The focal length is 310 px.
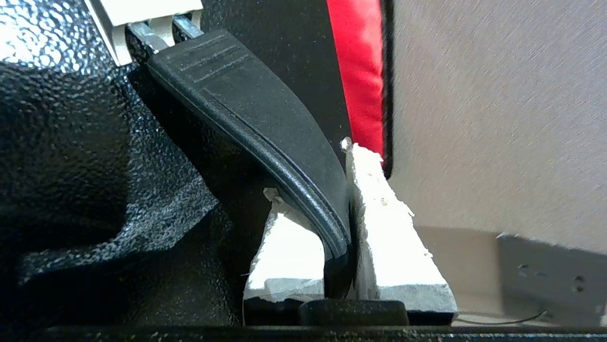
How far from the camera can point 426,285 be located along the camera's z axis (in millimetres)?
70

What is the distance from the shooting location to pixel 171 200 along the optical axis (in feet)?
0.312

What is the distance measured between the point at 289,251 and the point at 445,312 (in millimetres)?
38

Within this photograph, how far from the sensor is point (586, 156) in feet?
0.785

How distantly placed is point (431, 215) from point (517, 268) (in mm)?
110

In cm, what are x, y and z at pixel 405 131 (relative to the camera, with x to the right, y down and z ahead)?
(10.6, -4.3, 32.1)

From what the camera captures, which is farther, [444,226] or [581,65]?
[444,226]

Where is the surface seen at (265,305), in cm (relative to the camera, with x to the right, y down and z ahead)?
(-0.9, 3.0, 6.9)

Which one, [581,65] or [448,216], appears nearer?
[581,65]

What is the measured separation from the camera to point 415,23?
0.247 metres

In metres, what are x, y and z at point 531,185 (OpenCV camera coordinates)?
(0.211, 0.012, 0.281)

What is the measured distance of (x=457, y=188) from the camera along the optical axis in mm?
330

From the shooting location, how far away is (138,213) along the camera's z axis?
88mm

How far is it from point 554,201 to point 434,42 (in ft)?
0.604

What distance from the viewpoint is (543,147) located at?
0.254 m

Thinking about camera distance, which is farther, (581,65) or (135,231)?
(581,65)

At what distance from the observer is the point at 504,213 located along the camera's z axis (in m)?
0.318

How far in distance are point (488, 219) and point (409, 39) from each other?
213 mm

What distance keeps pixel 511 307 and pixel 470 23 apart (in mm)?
368

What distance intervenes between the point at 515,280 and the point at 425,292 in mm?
388

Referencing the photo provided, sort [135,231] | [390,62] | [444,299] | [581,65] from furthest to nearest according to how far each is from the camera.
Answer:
1. [390,62]
2. [581,65]
3. [135,231]
4. [444,299]

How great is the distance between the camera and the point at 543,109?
235 millimetres

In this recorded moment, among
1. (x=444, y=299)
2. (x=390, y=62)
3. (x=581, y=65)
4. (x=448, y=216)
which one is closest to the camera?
(x=444, y=299)
